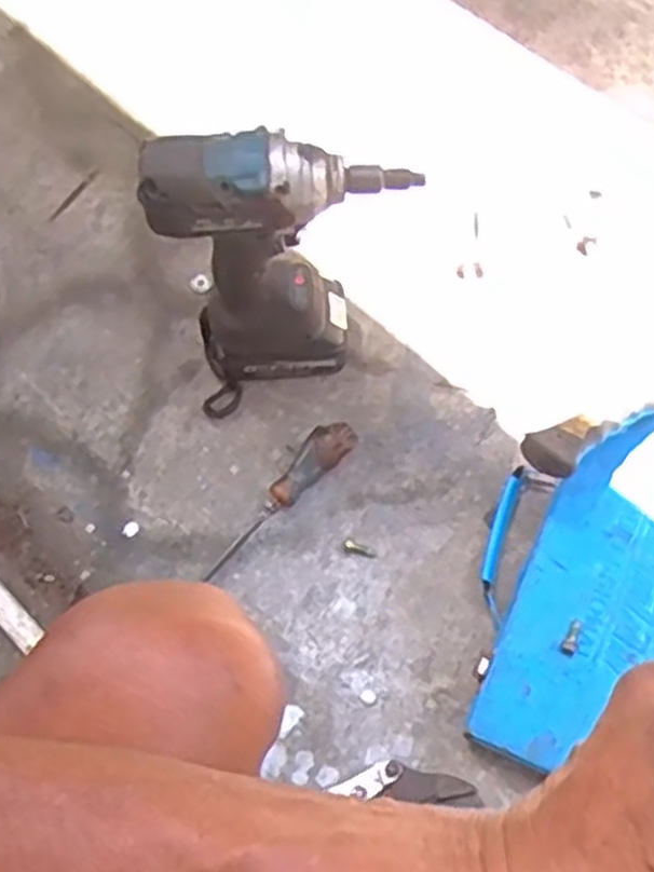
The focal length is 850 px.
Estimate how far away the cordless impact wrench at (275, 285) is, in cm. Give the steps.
Opposite edges: (223, 133), (223, 418)
True span across the line of sight ≈ 21.4 cm
Span in pixels = 418 - 133 = 285 px
Depth = focal length * true span / span in pixels = 850 * 21.4 / 285 = 63.8 cm
